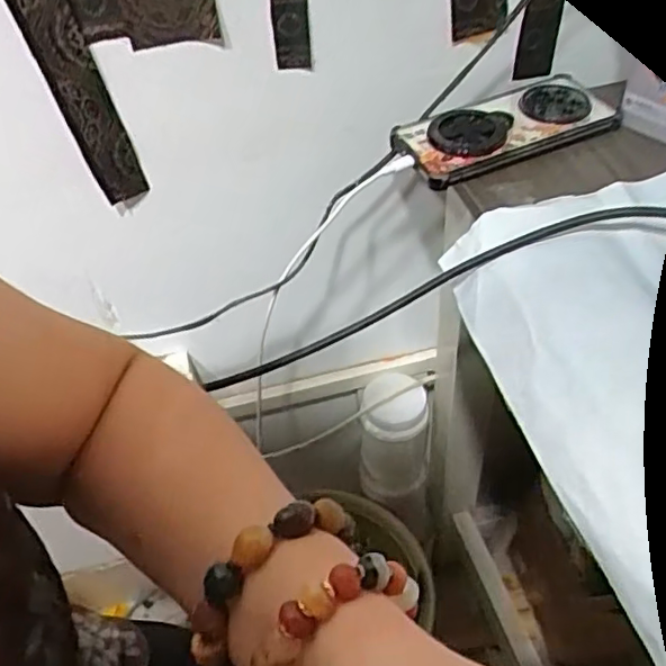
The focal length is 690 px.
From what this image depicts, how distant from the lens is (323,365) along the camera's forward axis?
78.3 cm

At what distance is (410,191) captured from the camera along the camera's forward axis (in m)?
0.63

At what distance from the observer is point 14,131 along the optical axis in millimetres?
494

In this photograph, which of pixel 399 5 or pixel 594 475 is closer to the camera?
pixel 594 475

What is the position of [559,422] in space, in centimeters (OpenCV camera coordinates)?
(12.5, 4.9, 38.1)

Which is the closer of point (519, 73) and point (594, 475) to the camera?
point (594, 475)

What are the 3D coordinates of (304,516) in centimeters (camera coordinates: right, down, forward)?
(-1.1, 6.8, 25.6)

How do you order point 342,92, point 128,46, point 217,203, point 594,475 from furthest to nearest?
point 217,203 → point 342,92 → point 128,46 → point 594,475

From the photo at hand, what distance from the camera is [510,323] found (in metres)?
0.42

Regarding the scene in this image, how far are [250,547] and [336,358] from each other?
1.753 feet

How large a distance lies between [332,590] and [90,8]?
16.20 inches

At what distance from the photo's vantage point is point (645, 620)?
1.039 ft

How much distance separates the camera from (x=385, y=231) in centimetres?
66.5

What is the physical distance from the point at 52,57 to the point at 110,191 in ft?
0.35

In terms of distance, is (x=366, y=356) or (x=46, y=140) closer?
(x=46, y=140)

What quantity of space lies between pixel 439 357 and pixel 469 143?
0.35 m

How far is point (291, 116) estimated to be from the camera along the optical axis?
0.57m

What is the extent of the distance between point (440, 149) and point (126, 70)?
236 mm

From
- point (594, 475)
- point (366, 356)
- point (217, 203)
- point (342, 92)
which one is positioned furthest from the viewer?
point (366, 356)

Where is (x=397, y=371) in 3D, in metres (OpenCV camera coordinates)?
(0.074, 0.045, 0.793)

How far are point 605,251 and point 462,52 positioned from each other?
0.21 meters

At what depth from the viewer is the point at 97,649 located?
38.9 centimetres

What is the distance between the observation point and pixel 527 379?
408 mm
